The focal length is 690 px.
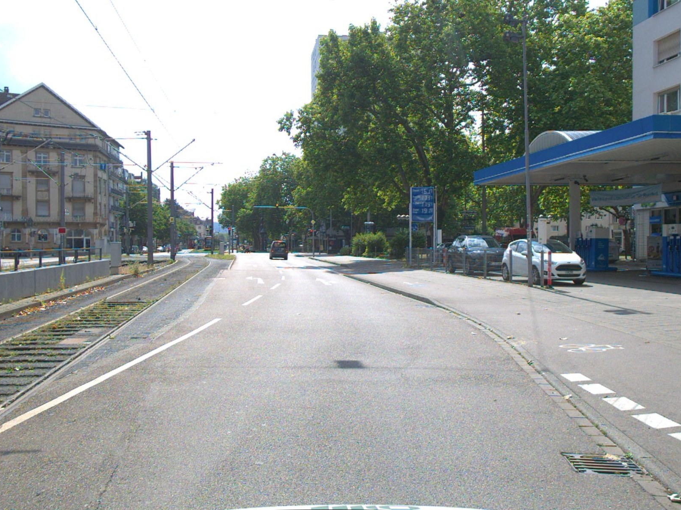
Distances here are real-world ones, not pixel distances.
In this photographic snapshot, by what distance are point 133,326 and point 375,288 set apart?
42.1ft

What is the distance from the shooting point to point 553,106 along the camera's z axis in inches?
2072

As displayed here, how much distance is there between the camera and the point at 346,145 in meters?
54.3

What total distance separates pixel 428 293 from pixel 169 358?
479 inches

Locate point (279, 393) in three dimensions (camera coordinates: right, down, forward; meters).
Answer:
(-0.64, 1.39, 7.24)

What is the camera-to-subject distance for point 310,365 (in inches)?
347

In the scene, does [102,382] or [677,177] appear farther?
[677,177]

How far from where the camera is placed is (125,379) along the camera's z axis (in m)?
7.74

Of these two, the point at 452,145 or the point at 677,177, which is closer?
the point at 677,177

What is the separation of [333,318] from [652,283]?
13533mm

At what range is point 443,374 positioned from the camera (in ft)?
27.4

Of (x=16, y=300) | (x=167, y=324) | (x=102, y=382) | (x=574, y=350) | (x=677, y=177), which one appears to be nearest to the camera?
(x=102, y=382)

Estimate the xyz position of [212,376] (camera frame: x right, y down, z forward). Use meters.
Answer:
(-1.49, 1.35, 7.97)

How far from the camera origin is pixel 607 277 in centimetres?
2581

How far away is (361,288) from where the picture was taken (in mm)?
23958

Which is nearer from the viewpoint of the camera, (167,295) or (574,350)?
(574,350)

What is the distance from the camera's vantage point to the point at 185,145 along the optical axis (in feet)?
129

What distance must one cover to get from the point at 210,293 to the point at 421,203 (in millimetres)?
20957

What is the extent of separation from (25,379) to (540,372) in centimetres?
615

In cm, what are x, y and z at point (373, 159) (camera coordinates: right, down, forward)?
(240, -676, 5082)

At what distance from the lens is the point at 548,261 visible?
20.7 meters

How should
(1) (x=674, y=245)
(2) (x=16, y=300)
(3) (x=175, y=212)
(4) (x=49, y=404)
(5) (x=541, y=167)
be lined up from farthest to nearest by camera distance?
(3) (x=175, y=212), (5) (x=541, y=167), (1) (x=674, y=245), (2) (x=16, y=300), (4) (x=49, y=404)

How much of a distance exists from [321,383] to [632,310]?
928 cm
